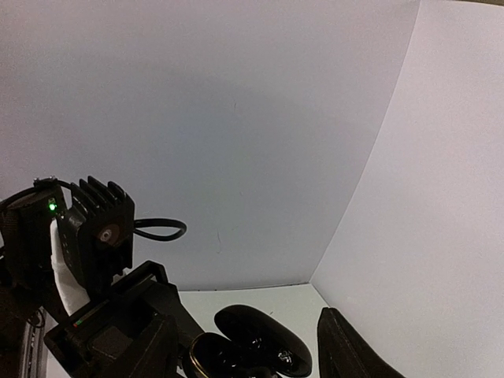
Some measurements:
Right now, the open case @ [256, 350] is 3 cm from the gripper tips.
